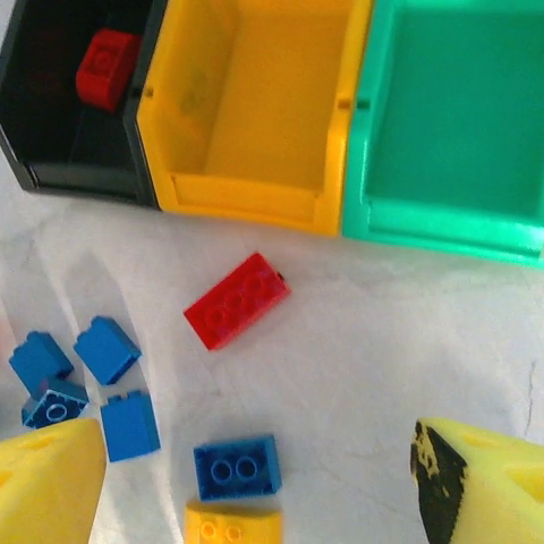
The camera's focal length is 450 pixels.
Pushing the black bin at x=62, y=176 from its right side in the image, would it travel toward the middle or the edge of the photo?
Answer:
the edge
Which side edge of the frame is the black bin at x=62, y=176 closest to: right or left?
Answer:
left
